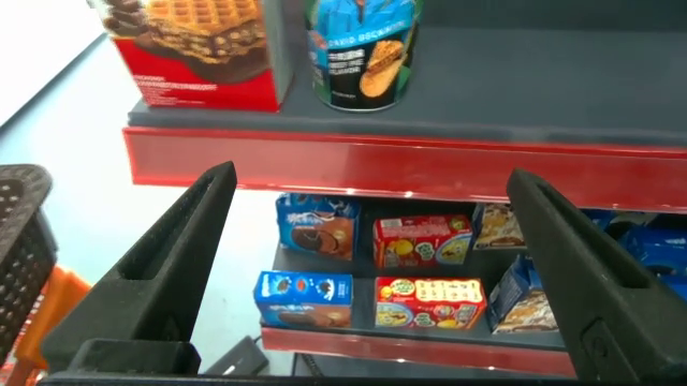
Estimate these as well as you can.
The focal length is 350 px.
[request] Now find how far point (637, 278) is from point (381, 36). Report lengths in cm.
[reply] Approx. 15.9cm
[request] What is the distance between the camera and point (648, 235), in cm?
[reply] Approx. 46.5cm
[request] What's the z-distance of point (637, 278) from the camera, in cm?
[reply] Approx. 8.1cm
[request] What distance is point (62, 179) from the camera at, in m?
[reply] Approx. 1.455m
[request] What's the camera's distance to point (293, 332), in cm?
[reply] Approx. 50.9cm
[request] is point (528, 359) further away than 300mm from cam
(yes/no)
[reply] Yes
